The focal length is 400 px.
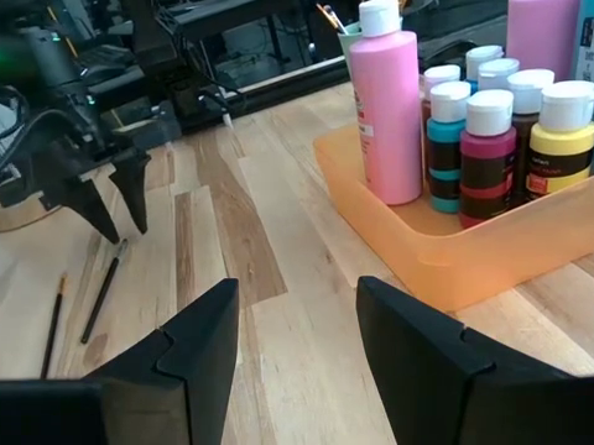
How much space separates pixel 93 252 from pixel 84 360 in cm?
15.7

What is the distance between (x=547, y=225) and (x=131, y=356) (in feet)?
0.801

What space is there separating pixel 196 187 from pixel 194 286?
19.1cm

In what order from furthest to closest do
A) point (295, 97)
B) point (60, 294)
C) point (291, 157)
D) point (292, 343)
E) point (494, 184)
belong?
point (295, 97) → point (291, 157) → point (60, 294) → point (494, 184) → point (292, 343)

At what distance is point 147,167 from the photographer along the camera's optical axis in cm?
58.9

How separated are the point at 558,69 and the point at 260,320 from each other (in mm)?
296

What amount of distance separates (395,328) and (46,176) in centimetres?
36.8

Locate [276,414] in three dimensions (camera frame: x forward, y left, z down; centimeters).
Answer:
(22.3, 1.2, 10.8)

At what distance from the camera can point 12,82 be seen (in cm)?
29.3

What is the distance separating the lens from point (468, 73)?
35.2cm

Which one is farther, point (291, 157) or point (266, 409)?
point (291, 157)

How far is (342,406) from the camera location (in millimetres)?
220

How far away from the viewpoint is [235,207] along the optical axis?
42.8 centimetres

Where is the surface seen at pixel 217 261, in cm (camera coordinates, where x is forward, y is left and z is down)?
(35.5, 7.2, 3.5)

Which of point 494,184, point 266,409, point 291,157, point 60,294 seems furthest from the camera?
point 291,157

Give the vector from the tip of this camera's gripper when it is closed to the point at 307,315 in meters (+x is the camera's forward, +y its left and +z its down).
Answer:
(0.170, -0.005, 0.046)

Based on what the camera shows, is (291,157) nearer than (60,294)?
No

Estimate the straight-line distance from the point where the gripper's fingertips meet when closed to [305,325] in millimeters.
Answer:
171

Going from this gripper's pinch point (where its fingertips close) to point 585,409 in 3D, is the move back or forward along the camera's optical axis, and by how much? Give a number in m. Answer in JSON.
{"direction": "back", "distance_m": 0.068}

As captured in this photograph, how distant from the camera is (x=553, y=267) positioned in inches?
10.53

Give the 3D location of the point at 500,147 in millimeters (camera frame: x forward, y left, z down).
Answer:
(270, -132, -49)

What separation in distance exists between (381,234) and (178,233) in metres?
0.221

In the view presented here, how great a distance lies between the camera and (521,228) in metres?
0.230

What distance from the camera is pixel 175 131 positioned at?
66.5cm

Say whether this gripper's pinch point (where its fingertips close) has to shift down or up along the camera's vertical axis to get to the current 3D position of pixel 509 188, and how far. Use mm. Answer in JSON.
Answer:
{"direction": "up", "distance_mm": 42}

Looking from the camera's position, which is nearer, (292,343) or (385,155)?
(292,343)

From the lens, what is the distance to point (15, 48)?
296 millimetres
